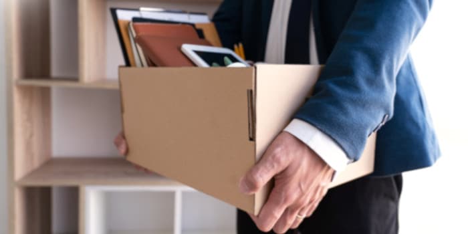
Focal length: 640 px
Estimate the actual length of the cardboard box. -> 15.3in
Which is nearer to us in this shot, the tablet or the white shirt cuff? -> The white shirt cuff
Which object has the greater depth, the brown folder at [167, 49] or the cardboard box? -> The brown folder
